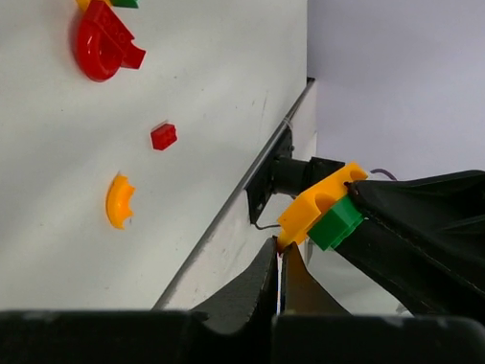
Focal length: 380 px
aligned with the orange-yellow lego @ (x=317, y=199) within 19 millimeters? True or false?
False.
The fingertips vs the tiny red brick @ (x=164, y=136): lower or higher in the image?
Lower.
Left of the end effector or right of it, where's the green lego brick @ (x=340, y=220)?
Right.
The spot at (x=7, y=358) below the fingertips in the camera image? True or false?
True.
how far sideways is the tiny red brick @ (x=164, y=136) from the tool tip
Left: 0.113 meters.
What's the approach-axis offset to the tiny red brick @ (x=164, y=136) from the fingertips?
0.173 meters.
